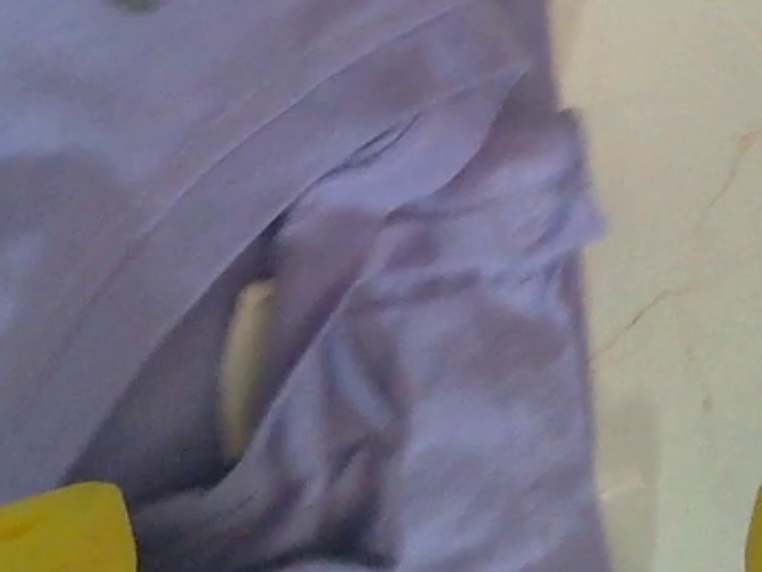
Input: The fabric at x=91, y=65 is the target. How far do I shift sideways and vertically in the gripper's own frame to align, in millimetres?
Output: Go 67 mm left and 27 mm up.
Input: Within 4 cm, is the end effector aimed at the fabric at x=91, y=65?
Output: No
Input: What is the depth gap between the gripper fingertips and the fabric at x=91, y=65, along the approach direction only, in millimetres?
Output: Around 89 mm forward.
